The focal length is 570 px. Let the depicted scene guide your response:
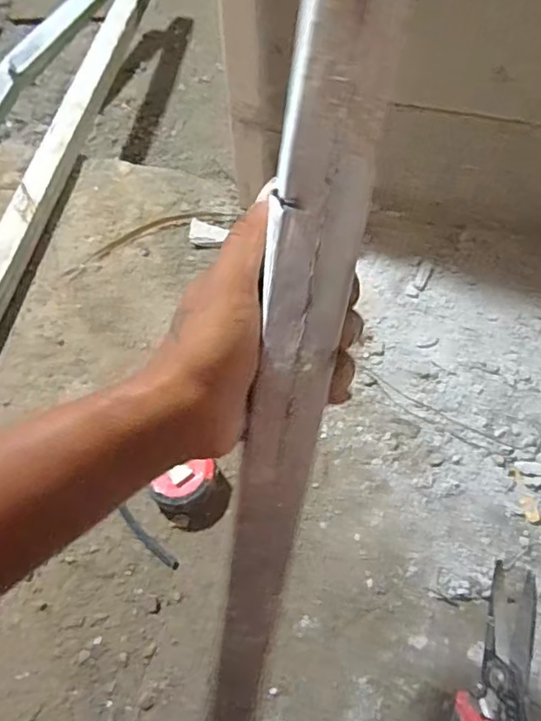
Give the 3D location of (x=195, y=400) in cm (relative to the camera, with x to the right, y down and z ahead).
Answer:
(-3.3, 1.8, 25.6)

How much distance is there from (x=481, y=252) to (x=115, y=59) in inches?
26.06

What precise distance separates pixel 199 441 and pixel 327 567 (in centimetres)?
36.2

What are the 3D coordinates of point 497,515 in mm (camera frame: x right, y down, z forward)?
(247, 167, 599)

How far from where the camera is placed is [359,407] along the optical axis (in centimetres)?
66.3

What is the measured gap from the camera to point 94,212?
81.8 cm

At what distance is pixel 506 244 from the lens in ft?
2.462

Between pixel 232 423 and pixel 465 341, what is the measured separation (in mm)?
508

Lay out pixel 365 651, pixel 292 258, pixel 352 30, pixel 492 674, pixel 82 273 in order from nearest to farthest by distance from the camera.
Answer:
pixel 352 30, pixel 292 258, pixel 492 674, pixel 365 651, pixel 82 273

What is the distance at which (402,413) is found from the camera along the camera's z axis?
2.159ft

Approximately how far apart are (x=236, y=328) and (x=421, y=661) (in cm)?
45.0

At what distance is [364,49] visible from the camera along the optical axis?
0.202 meters

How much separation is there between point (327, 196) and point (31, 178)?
2.238 ft

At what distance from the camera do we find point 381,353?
0.698 meters

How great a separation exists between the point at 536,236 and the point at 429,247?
141 millimetres

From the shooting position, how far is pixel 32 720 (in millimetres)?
523

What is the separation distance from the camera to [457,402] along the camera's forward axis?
0.662 metres

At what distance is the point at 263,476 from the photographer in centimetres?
29.2

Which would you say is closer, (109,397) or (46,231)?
(109,397)

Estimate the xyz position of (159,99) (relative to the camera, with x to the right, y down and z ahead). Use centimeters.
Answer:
(-21.1, -50.6, 111.9)

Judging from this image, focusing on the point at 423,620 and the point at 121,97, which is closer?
the point at 423,620

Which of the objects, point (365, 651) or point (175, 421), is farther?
point (365, 651)

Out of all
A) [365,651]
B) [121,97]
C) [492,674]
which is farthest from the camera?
[121,97]
